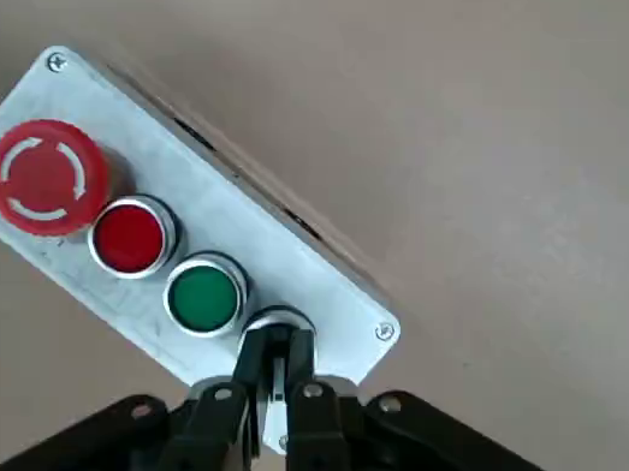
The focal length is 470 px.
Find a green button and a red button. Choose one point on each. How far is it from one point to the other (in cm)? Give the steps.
Green button: at (203, 293), depth ≈ 16.2 cm
Red button: at (48, 172), depth ≈ 15.0 cm
Difference in the image plane ≈ 6.3 cm
Depth difference = 16.2 − 15.0 = 1.2 cm
Straight-line distance = √(difference in the image plane² + depth difference²) = √(6.3² + 1.2²) = 6.4 cm
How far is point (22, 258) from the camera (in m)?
0.245
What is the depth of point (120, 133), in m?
0.166
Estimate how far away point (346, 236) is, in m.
0.241
